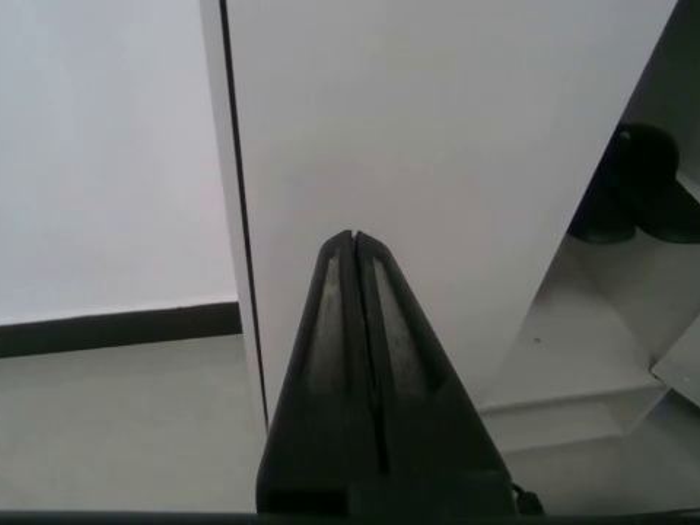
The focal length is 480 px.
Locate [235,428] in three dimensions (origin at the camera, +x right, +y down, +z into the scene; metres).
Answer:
(-0.147, 0.212, 0.601)

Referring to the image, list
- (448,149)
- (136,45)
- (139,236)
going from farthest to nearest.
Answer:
(139,236)
(136,45)
(448,149)

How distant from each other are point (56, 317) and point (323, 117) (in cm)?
56.4

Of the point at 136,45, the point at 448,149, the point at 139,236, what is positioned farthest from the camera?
the point at 139,236

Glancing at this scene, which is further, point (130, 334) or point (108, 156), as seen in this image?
point (130, 334)

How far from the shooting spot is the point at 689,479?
624 millimetres

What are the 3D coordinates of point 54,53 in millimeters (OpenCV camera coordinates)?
(-267, -189, 414)

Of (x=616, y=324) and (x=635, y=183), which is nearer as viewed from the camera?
(x=635, y=183)

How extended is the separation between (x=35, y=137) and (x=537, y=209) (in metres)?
0.468

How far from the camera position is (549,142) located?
282 mm

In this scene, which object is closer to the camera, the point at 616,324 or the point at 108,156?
the point at 108,156

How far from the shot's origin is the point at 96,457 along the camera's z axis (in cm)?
56.0

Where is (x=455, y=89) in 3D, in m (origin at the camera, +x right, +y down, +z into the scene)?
(0.051, -0.085, 0.241)

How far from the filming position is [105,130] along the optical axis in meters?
0.471

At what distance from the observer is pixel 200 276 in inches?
24.74

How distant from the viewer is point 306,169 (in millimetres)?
245

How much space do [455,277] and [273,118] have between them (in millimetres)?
180

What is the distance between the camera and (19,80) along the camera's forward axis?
42.2 cm

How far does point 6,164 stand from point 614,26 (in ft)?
1.753

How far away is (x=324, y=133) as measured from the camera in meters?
0.234

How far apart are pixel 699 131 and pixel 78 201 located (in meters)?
0.657

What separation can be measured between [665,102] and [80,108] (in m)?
0.608

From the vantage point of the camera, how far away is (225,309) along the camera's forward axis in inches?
26.34
